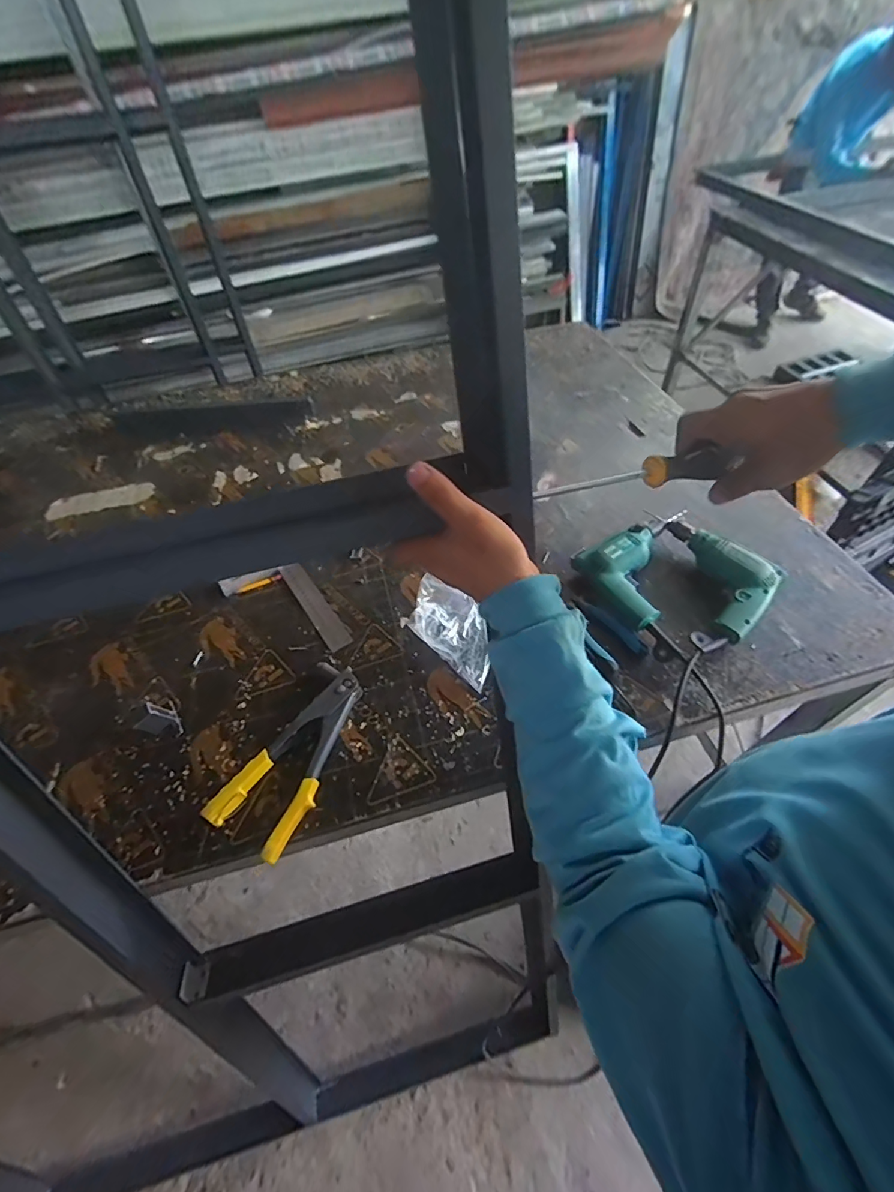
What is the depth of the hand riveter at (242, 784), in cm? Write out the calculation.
Edges: (329, 665), (217, 829)
Real size ≈ 25.7 cm
Apparent size = √((329 − 217)² + (829 − 665)²) = 199 px
Focal length ≈ 480 px
Depth = focal length × real size / apparent size = 480 × 25.7 / 199 = 62.0 cm
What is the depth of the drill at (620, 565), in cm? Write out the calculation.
Edges: (572, 568), (684, 514)
Real size ≈ 19.9 cm
Apparent size = √((684 − 572)² + (568 − 514)²) = 124 px
Depth = focal length × real size / apparent size = 480 × 19.9 / 124 = 77.0 cm
